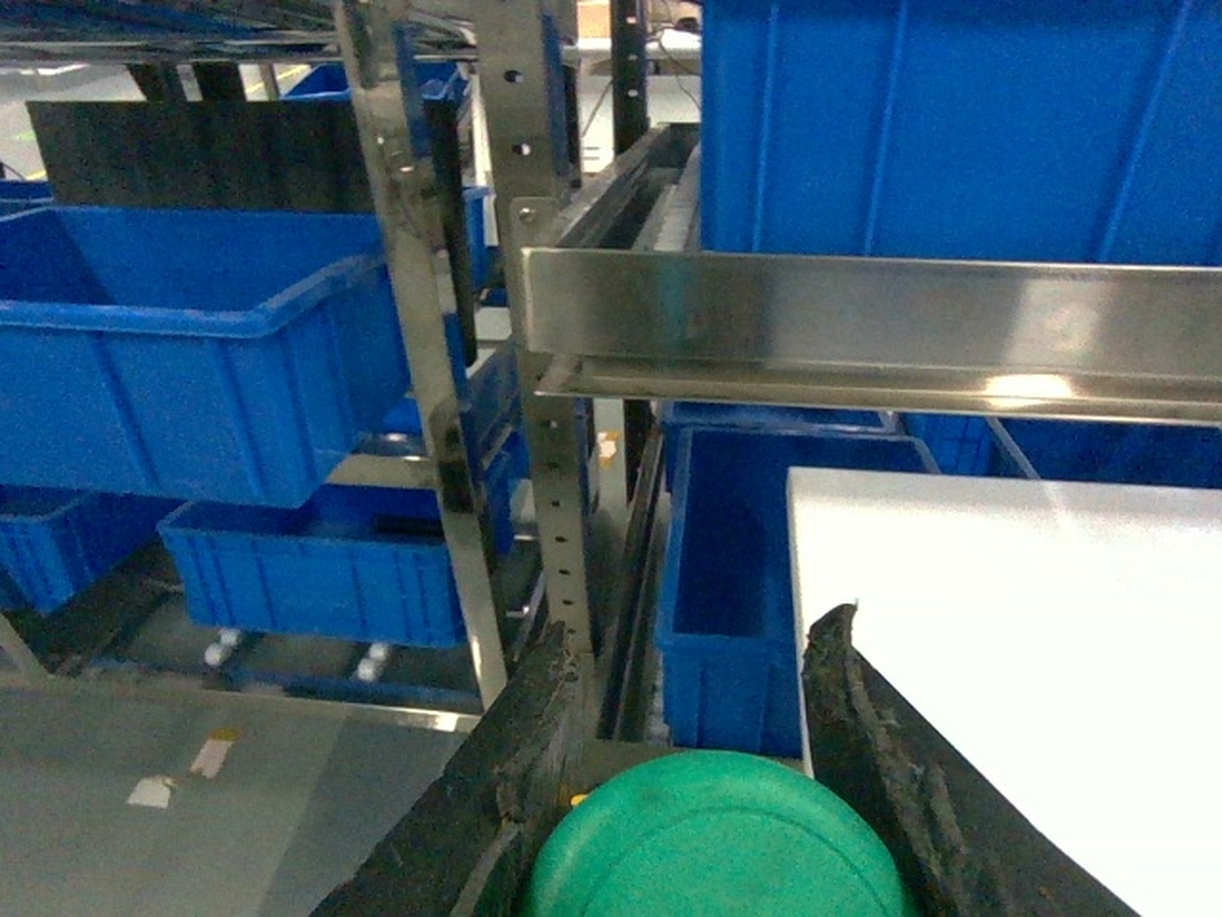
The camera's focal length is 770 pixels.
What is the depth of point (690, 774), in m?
0.074
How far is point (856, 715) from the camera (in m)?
0.076
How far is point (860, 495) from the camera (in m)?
0.561
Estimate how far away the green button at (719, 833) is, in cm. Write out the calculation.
Actual size ≈ 3.1 cm
Endpoints: (552, 833), (875, 833)
Apparent size = 875 − 552 = 323 px
Depth = focal length × actual size / apparent size = 770 × 3.1 / 323 = 7.4 cm
